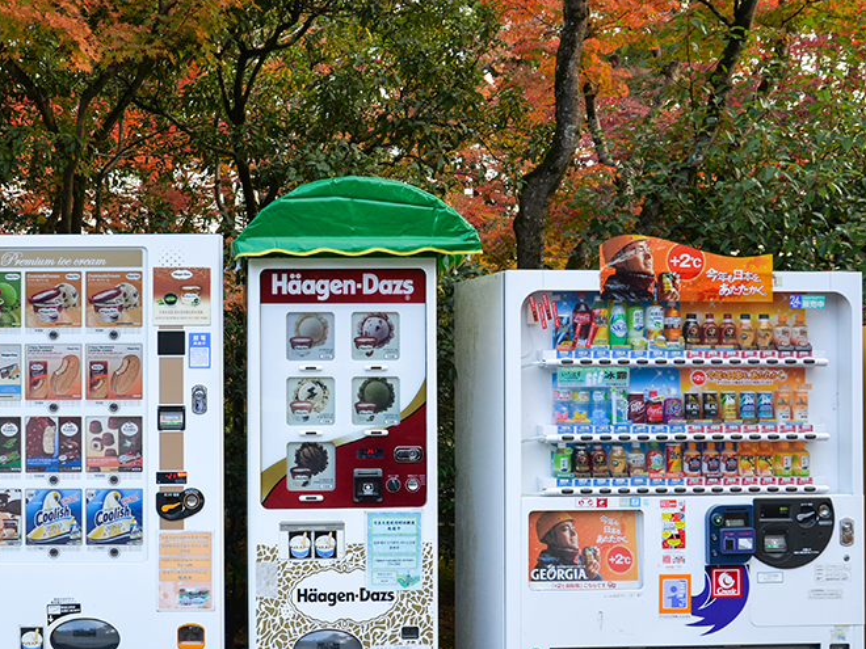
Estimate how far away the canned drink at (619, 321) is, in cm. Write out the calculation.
Edges: (618, 301), (618, 348)
Physical span ≈ 19.8 cm
Apparent span = 348 - 301 = 47 px
Focal length ≈ 900 px
Depth = focal length · physical span / apparent span = 900 · 19.8 / 47 = 379.1 cm
